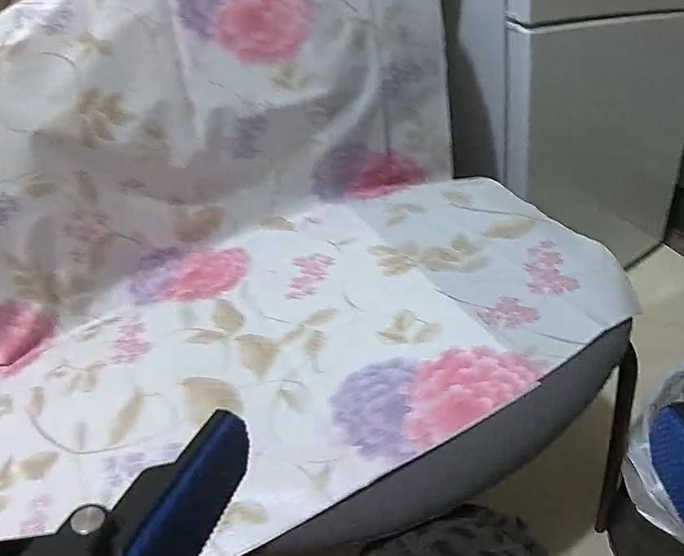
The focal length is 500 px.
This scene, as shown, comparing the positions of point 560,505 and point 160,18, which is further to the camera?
point 560,505

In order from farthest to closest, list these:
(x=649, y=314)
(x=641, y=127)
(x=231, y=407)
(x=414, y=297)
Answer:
1. (x=649, y=314)
2. (x=641, y=127)
3. (x=414, y=297)
4. (x=231, y=407)

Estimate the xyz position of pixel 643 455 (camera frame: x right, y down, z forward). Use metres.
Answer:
(0.324, 0.201, 0.456)

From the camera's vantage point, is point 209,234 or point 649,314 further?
point 649,314

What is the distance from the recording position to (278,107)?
0.530 meters

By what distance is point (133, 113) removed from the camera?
47.3 cm

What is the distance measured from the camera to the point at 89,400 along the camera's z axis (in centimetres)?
41.2

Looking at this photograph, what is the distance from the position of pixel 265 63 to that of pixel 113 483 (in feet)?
1.408

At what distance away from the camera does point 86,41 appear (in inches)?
16.82

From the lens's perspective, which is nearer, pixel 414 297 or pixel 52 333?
pixel 414 297

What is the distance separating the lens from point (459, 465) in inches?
12.49

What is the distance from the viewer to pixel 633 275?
1.016 meters

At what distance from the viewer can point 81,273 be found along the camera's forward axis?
51.6 centimetres

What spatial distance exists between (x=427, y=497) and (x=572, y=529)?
508 mm

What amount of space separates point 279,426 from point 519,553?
198 millimetres

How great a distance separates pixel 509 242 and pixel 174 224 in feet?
1.211

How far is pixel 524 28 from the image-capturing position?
22.53 inches

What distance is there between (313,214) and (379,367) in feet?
0.861

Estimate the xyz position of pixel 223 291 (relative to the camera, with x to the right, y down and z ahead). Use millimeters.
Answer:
(-121, 14, 500)

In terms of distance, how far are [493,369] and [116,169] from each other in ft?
1.383

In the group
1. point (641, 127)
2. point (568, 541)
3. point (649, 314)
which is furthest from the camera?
point (649, 314)

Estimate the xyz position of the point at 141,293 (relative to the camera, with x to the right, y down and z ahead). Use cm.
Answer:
(-23.2, 1.7, 54.3)

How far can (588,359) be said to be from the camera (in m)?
0.347
